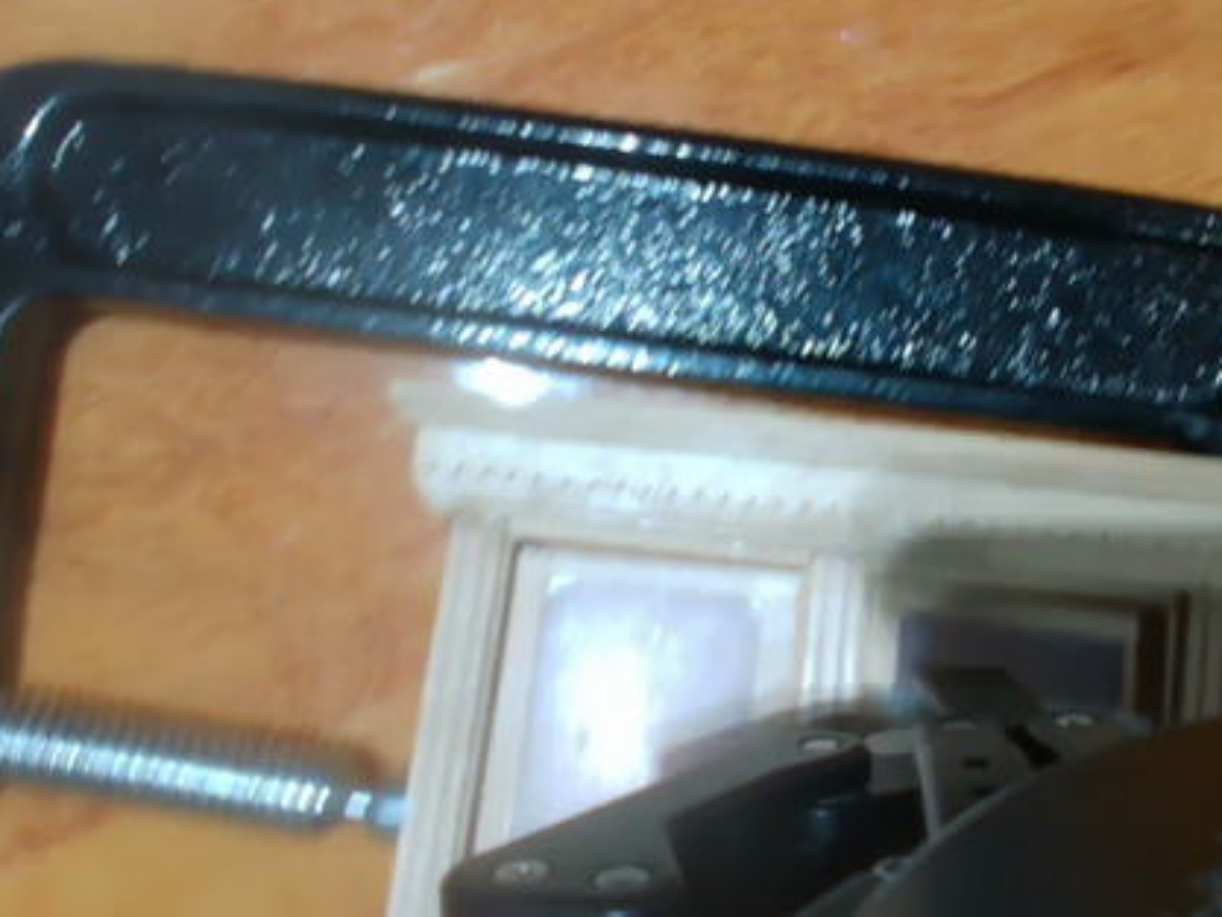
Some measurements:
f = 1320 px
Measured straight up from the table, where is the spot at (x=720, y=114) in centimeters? It's 0.0 cm up.
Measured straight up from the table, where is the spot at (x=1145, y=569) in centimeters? Its height is 2.8 cm.
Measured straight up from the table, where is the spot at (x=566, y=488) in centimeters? Its height is 2.5 cm.
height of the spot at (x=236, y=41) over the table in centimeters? Its height is 0.0 cm.
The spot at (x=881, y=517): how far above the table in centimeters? It's 2.8 cm up.
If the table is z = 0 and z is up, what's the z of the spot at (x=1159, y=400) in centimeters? It's 1.6 cm up.
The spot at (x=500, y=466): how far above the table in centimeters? It's 2.5 cm up.
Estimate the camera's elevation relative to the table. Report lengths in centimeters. The camera is at 25.2 cm.
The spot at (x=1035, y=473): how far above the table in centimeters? Its height is 3.1 cm.
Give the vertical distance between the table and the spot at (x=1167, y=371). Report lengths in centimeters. Its height is 1.5 cm.
